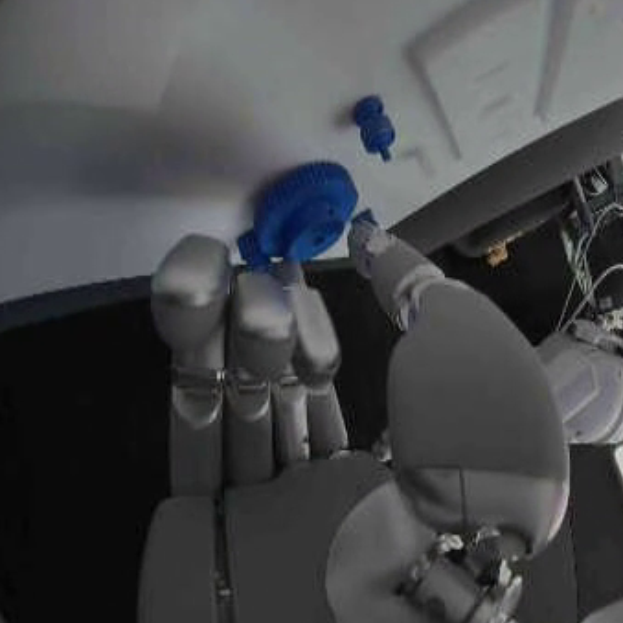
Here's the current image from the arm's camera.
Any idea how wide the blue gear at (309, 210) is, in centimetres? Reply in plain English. A grasp on the blue gear at (309, 210) requires a jaw opening of about 4.2 cm.
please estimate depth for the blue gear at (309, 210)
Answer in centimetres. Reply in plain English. The estimated depth of the blue gear at (309, 210) from the camera is 11.9 cm.
